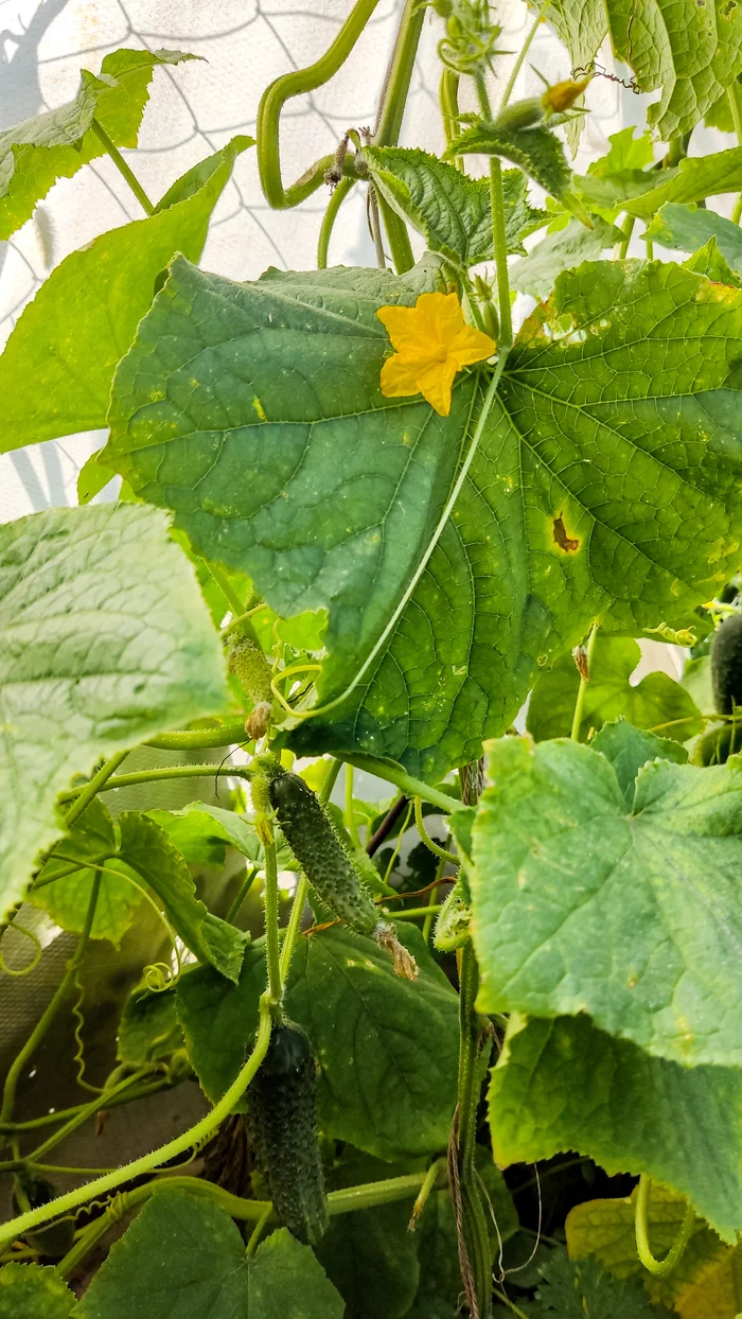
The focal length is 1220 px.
Compare the depth of the large green leaf seen at [347, 1036] and the yellow cucumber flower seen at [429, 349]. Which is farther? The large green leaf.
Estimate the camera's range to the small immature cucumber seen at [287, 1131]. 46.4 cm.
Based on this photo, what's the distance between the point at [164, 695] and the small immature cucumber seen at [287, 1131]? 24.3 cm.
